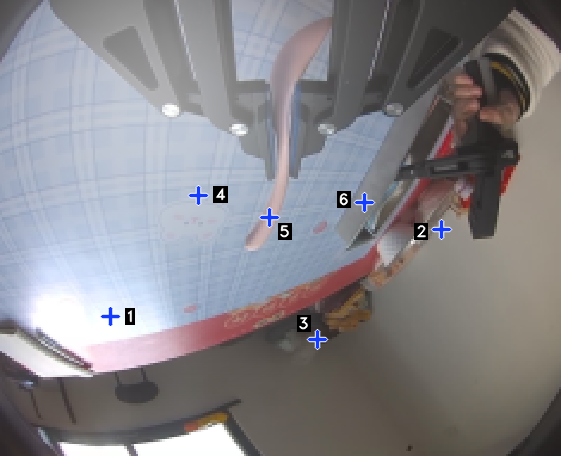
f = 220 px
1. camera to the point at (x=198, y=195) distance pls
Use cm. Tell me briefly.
Around 16.2cm.
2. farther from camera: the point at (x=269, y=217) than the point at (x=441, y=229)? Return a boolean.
false
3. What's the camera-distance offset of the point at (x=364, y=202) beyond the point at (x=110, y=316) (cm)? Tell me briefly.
Close to 10.1cm.
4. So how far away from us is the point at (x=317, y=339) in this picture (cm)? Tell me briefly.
I'd estimate 108.8cm.
